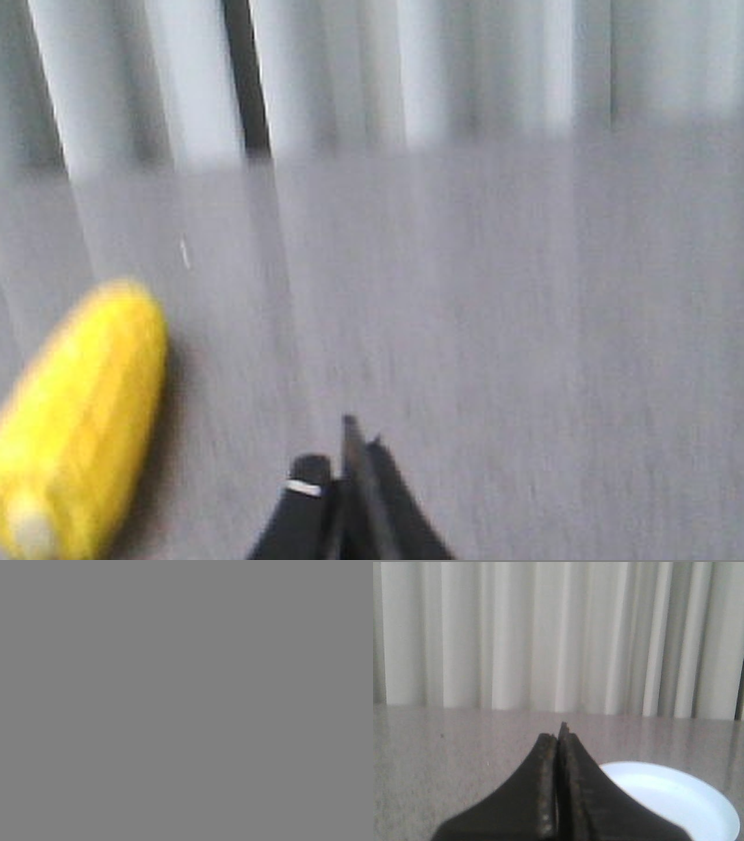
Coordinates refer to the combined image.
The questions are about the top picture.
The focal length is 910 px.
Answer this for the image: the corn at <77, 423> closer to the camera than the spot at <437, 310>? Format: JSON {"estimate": true}
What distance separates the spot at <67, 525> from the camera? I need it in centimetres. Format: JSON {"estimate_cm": 29.7}
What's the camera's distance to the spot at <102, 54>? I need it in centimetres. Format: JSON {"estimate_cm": 74.8}
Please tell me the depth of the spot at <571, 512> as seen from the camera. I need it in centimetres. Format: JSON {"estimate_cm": 32.0}
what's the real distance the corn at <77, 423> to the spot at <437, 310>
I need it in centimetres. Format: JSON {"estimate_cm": 21.3}
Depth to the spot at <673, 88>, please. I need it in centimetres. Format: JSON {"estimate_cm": 75.0}
